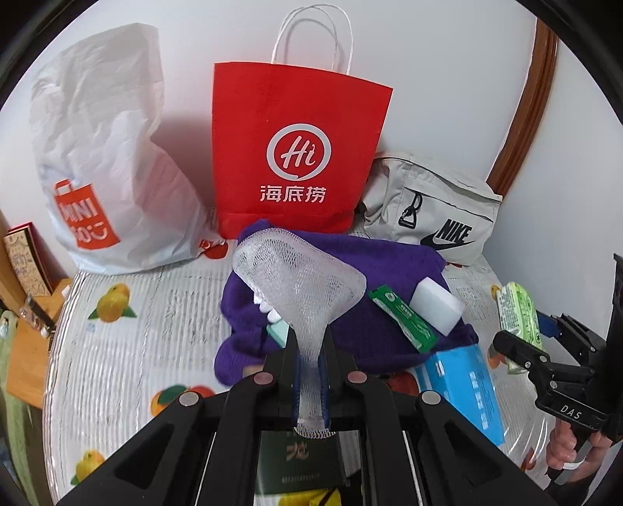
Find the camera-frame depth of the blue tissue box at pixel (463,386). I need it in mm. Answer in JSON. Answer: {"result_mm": 213}
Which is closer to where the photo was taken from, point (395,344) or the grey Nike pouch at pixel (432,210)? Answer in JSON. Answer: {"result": "point (395,344)"}
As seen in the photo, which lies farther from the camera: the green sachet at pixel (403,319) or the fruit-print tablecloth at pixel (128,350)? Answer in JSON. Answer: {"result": "green sachet"}
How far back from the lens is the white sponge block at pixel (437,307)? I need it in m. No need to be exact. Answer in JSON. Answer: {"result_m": 0.30}
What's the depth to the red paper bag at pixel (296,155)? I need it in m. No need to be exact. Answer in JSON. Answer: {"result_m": 0.29}
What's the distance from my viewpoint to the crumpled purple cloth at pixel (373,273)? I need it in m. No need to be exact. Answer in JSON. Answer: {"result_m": 0.38}
